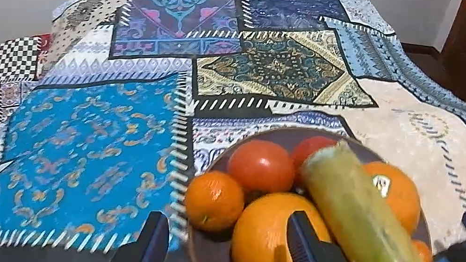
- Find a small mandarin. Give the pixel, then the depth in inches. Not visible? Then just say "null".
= <213, 201>, 7 in
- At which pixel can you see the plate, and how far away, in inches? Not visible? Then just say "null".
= <202, 259>, 7 in
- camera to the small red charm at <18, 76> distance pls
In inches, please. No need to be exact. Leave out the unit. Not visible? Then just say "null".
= null
